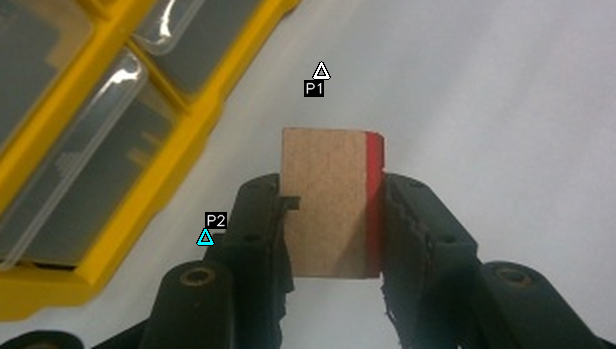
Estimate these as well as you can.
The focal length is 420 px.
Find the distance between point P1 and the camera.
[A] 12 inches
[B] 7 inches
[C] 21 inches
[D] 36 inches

[A]

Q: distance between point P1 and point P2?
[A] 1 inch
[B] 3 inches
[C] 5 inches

[C]

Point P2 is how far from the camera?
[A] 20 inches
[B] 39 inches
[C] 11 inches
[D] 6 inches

[C]

